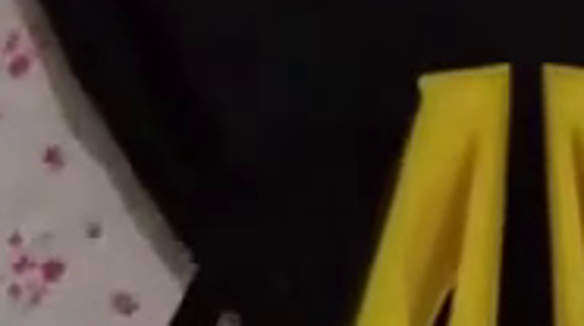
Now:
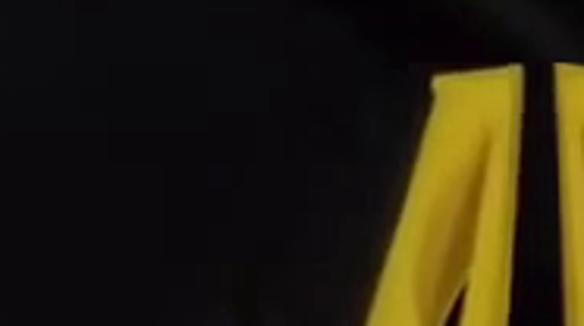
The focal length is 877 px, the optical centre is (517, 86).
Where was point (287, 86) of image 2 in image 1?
out of view
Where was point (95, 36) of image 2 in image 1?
out of view
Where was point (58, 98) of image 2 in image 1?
out of view
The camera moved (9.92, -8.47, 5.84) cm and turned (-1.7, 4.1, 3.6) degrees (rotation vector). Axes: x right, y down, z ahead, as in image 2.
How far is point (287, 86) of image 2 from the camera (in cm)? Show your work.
In image 1: out of view, so can't triangulate
Depth ≈ 19.1 cm
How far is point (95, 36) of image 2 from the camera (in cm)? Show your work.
In image 1: out of view, so can't triangulate
Depth ≈ 18.9 cm
